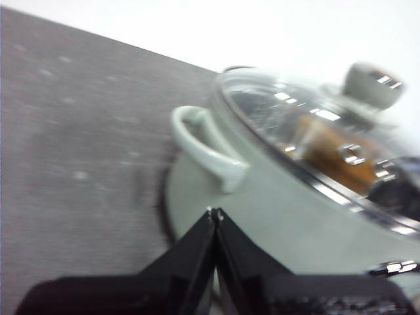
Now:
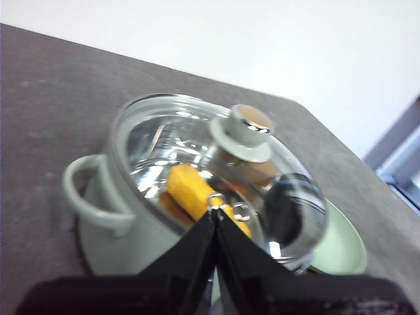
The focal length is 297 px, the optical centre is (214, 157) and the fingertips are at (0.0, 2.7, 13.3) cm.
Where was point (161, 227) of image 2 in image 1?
[285, 175]
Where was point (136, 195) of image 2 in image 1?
[255, 135]
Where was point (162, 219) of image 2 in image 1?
[286, 165]
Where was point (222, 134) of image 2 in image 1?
[341, 95]
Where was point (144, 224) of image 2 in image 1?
[260, 175]
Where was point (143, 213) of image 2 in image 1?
[262, 158]
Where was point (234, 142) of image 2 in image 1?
[357, 101]
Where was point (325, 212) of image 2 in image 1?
out of view
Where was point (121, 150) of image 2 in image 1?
[230, 99]
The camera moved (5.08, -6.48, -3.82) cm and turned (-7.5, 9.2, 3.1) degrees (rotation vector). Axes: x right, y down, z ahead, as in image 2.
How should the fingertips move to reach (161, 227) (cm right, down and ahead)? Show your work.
Same point in image 1: (285, 175)
Lens distortion: small
With the camera's turn undone = (285, 175) rotated by (7.5, -9.2, -3.1) degrees = (236, 134)
Shift in y = 134 - 227 = -93 px
Pixels from centre = 134 - 157 = -23 px
Depth = (focal length * move down - pixels from centre * move ahead) / shift = (297 * (-6.48) - (-23) * (-3.82)) / (-93) = (-1924.56 - 87.86) / (-93) = -2012.42 / (-93) = 21.6 cm
Right of the camera = (x - centre x) * depth / focal length = (161 - 214) * 21.6 / 297 = -3.9 cm
Down from the camera = (y - centre y) * depth / focal length = (227 - 157) * 21.6 / 297 = 5.1 cm
Offset = (right, down, depth) - fingertips = (-3.9, 5.1, 21.6) - (0.0, 2.7, 13.3) = (-3.9, 2.4, 8.3) cm
Would closing now pinch that exact spot? no
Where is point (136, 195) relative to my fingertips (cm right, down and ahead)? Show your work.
Same point in image 1: (255, 135)
Lens distortion: small
With the camera's turn undone = (255, 135) rotated by (7.5, -9.2, -3.1) degrees = (205, 95)
Shift in y = 95 - 195 = -100 px
Pixels from centre = 95 - 157 = -62 px
Depth = (focal length * move down - pixels from centre * move ahead) / shift = (297 * (-6.48) - (-62) * (-3.82)) / (-100) = (-1924.56 - 236.84) / (-100) = -2161.4 / (-100) = 21.6 cm
Right of the camera = (x - centre x) * depth / focal length = (136 - 214) * 21.6 / 297 = -5.7 cm
Down from the camera = (y - centre y) * depth / focal length = (195 - 157) * 21.6 / 297 = 2.8 cm
Offset = (right, down, depth) - fingertips = (-5.7, 2.8, 21.6) - (0.0, 2.7, 13.3) = (-5.7, 0.1, 8.3) cm
Would closing now pinch that exact spot? no
